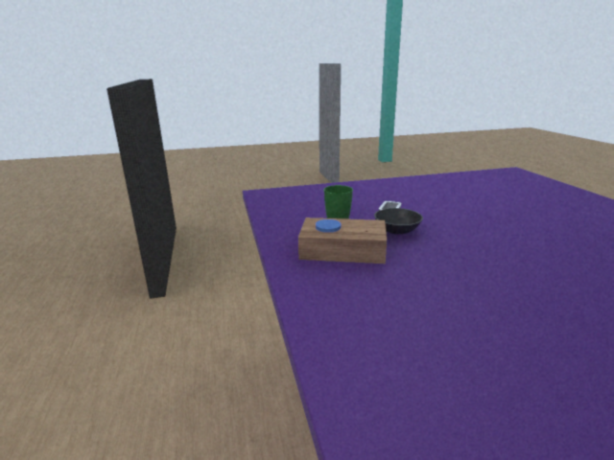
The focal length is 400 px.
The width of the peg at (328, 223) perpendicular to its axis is 5.3 cm.
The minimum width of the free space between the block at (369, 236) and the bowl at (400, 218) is 2.0 cm.
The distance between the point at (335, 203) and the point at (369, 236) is 16.5 cm.
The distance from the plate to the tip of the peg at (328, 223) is 0.8 cm.
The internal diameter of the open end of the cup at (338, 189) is 6.5 cm.
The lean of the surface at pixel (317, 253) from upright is 0 deg.
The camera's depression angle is 23 deg.
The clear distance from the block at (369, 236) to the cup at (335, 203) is 5.7 cm.
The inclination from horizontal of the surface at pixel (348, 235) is 2 deg.
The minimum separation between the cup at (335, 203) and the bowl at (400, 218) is 5.8 cm.
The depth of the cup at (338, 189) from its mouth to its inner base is 8.3 cm.
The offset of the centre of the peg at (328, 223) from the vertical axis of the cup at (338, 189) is 14.2 cm.
